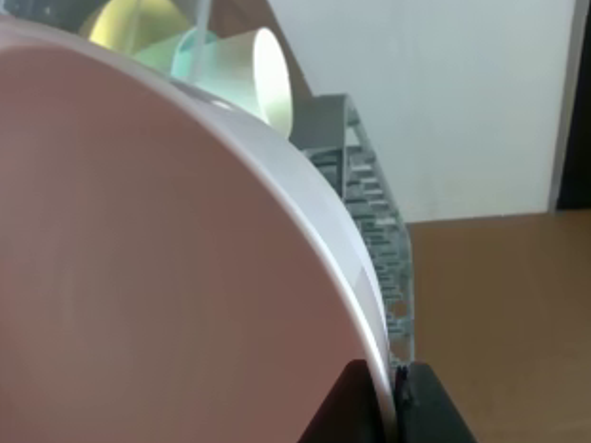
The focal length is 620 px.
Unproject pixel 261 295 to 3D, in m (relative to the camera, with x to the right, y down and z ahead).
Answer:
(-0.007, 0.016, 0.135)

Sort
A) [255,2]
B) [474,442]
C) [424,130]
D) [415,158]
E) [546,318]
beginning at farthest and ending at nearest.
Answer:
[546,318], [415,158], [424,130], [255,2], [474,442]

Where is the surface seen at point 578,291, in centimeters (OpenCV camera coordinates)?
(53.8, 13.6, 112.1)

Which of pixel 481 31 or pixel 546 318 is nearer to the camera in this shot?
pixel 481 31

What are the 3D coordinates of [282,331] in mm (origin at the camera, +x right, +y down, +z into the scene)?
(-2, 23, 136)

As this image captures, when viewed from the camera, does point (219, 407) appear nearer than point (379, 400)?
No

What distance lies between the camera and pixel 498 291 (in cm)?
117.4

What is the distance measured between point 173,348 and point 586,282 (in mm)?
1139

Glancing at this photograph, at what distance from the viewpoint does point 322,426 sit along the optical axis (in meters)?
0.073

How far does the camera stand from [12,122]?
0.131 metres

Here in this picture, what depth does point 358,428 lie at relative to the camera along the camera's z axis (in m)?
0.072

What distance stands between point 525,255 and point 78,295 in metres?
1.149

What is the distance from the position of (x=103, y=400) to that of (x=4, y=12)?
0.774 ft

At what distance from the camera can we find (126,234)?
0.464ft

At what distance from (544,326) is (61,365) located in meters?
1.113

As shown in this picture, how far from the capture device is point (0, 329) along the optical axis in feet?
0.504

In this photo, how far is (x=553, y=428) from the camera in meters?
1.063

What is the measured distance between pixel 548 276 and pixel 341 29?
0.687 metres

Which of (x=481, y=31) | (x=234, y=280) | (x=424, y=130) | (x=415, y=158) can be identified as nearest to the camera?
(x=234, y=280)

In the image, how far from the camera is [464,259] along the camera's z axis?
1218 millimetres

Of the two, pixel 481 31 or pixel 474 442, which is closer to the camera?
pixel 474 442

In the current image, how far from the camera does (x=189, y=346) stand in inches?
5.76

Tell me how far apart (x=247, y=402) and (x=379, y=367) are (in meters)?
0.063
